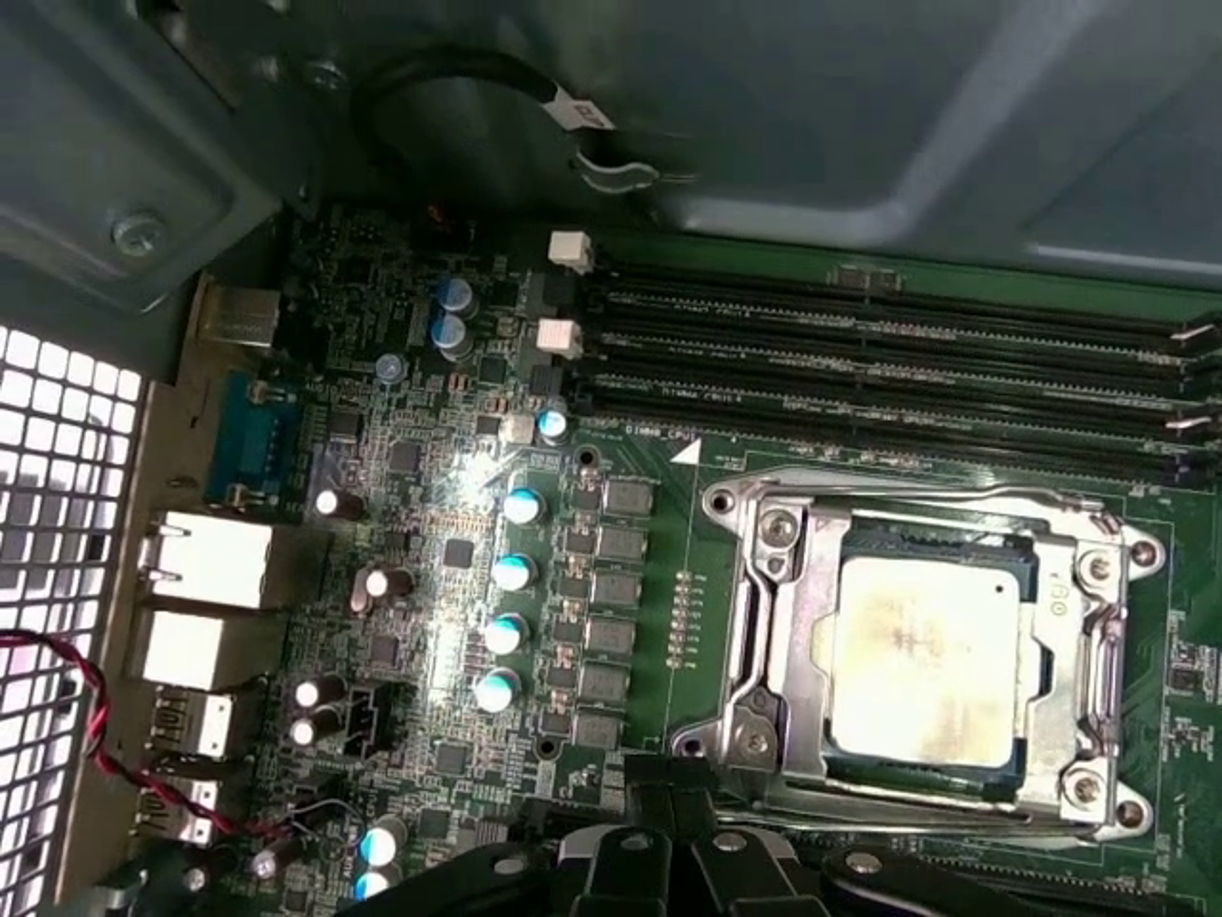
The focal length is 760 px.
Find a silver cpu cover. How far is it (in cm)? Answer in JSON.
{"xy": [927, 654], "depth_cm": 15.9}
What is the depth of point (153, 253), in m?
0.122
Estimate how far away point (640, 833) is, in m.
0.113
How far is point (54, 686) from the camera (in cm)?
13.3
